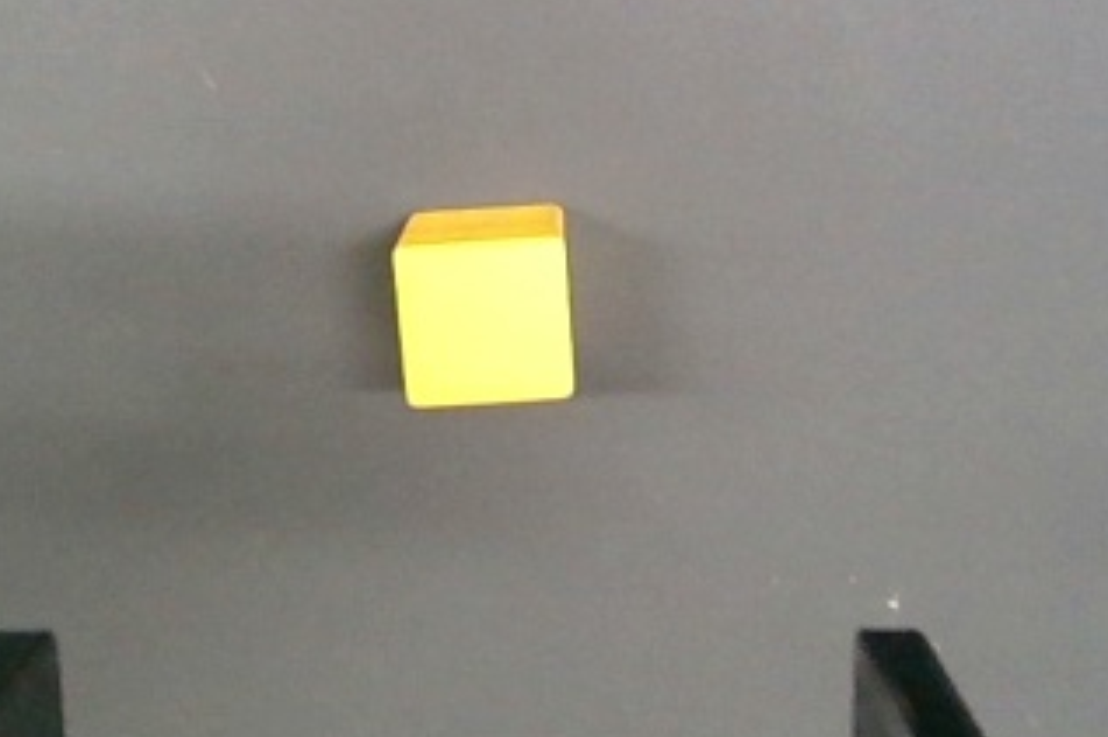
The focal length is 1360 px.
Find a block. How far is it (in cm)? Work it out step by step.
Pixel: (484, 281)
Opposite edges: (477, 211), (489, 403)
Size in the image = √((489 − 477)² + (403 − 211)²) = 192 px
Real size ≈ 5.8 cm
Distance = focal length × real size / size in the image = 1360 × 5.8 / 192 = 41.1 cm
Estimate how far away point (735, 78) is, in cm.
43.0
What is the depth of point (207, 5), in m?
0.428
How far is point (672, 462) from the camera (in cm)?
45.5
